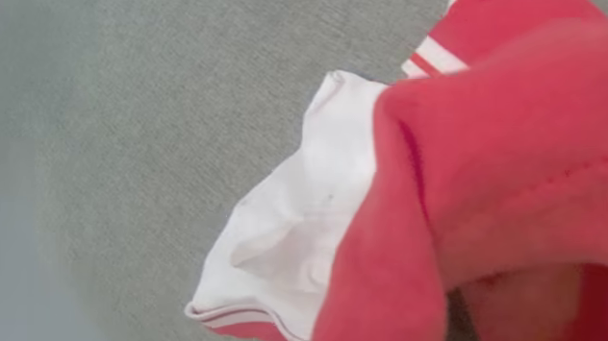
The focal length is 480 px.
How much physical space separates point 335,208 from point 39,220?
0.740 ft

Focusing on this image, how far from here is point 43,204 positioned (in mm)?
316

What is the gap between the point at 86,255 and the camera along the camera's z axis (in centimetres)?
28.6

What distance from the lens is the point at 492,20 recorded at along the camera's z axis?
15.5 cm

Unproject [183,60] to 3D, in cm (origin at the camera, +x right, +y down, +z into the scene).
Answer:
(-6.1, -5.6, 25.9)

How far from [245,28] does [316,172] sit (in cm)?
10.0

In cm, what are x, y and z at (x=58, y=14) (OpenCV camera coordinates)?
(-15.2, -9.8, 32.6)

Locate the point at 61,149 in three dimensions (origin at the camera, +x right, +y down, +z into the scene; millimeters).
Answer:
(-143, -12, 313)

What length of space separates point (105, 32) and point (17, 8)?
0.320 ft

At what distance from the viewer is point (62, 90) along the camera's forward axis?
0.32 meters

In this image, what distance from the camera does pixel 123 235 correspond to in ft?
0.89

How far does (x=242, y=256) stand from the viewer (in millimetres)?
170

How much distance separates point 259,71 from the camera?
23.1cm

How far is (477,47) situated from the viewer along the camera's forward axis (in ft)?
0.51

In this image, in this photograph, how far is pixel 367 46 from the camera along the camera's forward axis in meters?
0.20

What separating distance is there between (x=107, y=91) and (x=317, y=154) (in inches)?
6.51

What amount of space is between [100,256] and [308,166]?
0.16m

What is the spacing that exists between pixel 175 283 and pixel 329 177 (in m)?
0.11
